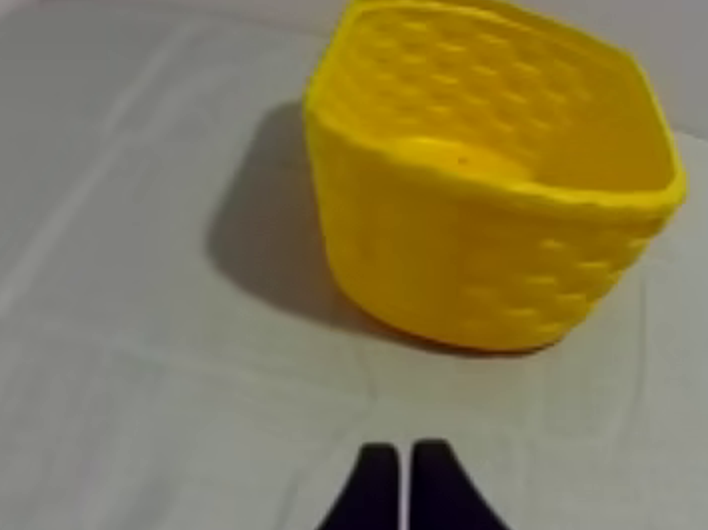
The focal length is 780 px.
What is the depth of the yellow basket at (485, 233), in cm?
35.0
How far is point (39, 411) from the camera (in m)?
0.31
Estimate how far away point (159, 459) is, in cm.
30.6
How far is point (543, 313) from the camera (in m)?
0.36
